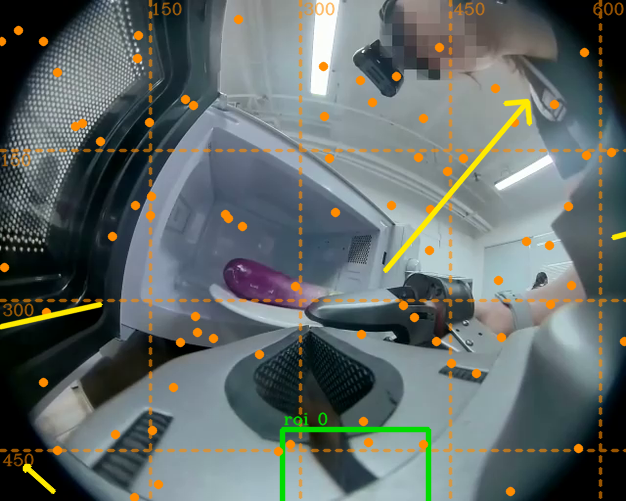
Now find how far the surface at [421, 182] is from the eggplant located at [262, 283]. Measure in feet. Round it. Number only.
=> 9
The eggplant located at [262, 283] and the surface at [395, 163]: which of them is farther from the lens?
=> surface at [395, 163]
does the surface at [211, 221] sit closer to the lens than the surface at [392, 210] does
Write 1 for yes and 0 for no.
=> 1
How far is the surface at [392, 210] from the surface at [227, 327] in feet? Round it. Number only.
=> 9
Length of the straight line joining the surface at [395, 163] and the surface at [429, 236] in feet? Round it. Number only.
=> 5
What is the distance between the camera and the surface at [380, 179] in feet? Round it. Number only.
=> 7
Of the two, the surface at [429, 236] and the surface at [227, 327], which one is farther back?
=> surface at [429, 236]
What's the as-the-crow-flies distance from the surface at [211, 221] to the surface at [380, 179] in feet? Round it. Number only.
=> 9
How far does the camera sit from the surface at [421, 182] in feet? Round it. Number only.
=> 6
